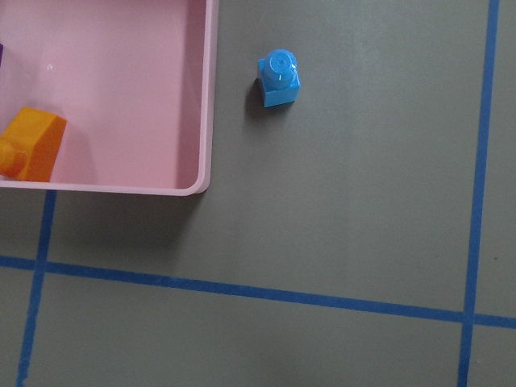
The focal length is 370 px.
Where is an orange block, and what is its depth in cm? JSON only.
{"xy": [31, 139], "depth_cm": 31.2}
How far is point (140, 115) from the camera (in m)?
0.349
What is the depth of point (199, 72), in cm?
35.3
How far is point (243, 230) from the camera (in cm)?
34.3
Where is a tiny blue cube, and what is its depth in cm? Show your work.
Pixel: (278, 78)
Edge pixels: (258, 81), (297, 73)
Apparent size = √((297 − 258)² + (81 − 73)²) = 40 px
True size ≈ 3.3 cm
Depth = focal length × true size ÷ apparent size = 370 × 3.3 ÷ 40 = 30.5 cm
